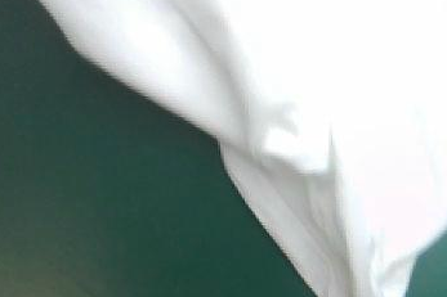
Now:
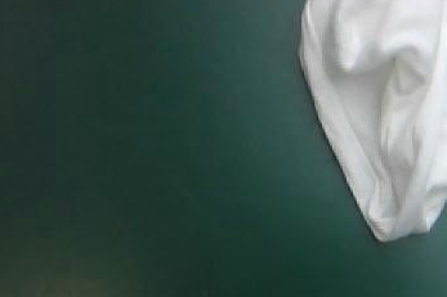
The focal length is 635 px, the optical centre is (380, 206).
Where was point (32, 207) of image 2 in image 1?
out of view
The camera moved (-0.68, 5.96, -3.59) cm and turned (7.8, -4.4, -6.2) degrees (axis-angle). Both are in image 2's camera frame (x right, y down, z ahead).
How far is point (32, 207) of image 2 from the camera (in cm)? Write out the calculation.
Match in image 1: out of view, so can't triangulate
Depth by eye ~ 26.9 cm
